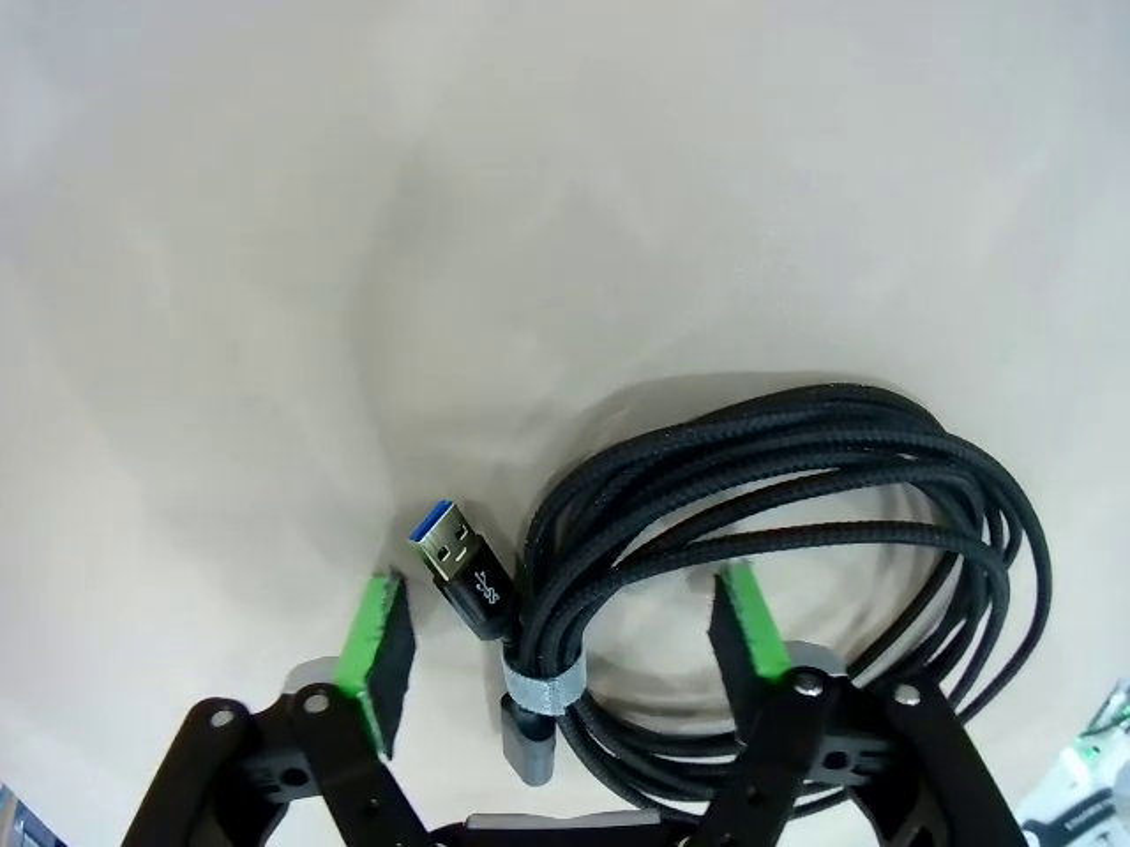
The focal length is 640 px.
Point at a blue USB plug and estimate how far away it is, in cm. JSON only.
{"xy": [461, 565], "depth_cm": 13.0}
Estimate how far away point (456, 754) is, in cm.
17.8
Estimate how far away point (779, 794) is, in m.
0.077
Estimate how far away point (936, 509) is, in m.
0.146
